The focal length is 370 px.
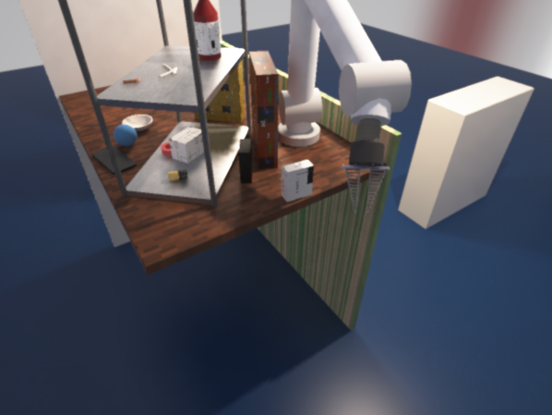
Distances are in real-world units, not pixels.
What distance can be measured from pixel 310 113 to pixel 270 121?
19.1cm

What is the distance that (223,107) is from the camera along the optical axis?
1.28 metres

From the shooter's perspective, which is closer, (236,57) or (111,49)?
(236,57)

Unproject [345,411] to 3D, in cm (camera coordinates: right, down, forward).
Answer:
(26.0, 76.0, 137.4)

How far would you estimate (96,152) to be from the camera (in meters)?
1.13

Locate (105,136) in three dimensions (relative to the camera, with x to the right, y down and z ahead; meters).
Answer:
(-0.399, -0.166, 0.858)

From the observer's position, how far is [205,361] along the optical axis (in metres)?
1.52

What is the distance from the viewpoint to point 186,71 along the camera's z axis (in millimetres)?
938

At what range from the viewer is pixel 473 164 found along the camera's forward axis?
203.2 cm

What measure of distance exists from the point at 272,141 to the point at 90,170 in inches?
44.01

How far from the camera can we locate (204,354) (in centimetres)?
154.7

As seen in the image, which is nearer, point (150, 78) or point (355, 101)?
point (355, 101)

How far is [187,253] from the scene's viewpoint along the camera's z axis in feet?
2.73

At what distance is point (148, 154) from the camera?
1.14m

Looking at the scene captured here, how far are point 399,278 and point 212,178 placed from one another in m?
1.32

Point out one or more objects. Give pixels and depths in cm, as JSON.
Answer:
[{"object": "bottle", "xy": [207, 29], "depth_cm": 95.4}, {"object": "box", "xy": [296, 180], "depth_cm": 92.4}]

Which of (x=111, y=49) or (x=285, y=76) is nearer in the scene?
(x=285, y=76)

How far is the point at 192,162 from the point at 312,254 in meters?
0.82
